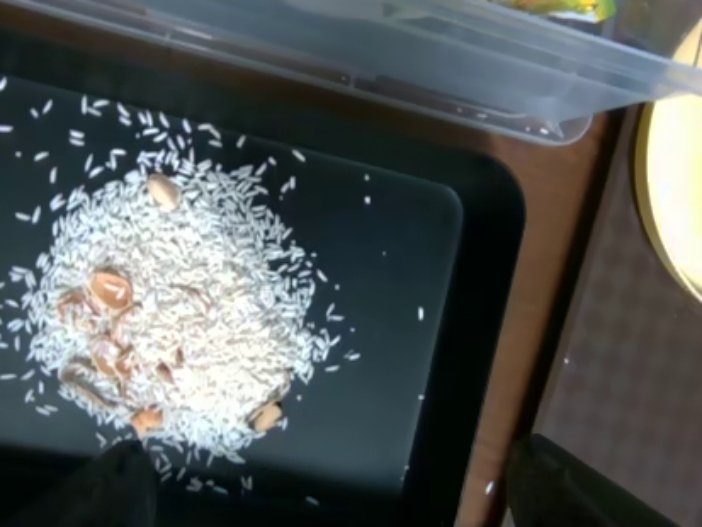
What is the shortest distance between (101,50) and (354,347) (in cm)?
17.4

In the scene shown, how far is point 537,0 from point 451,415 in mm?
200

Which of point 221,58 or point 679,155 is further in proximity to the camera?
point 679,155

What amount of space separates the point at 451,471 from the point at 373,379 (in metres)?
0.055

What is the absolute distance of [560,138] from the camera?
28.3 cm

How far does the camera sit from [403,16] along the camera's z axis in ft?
0.570

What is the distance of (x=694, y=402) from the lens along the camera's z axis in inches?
12.35

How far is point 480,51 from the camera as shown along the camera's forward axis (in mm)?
193

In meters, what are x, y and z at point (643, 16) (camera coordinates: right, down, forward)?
(0.141, -0.120, 0.273)

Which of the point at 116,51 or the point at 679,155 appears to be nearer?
the point at 116,51

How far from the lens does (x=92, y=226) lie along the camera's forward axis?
23.7 centimetres

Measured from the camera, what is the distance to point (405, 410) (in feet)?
0.904

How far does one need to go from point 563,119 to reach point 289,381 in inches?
7.31

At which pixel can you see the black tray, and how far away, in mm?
[459, 388], 261 mm

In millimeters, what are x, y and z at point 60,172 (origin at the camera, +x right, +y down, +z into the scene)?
(-126, -39, 233)

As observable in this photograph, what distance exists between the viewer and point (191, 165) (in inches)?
9.65

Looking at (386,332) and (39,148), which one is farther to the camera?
(386,332)

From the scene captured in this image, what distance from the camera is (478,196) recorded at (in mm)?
263
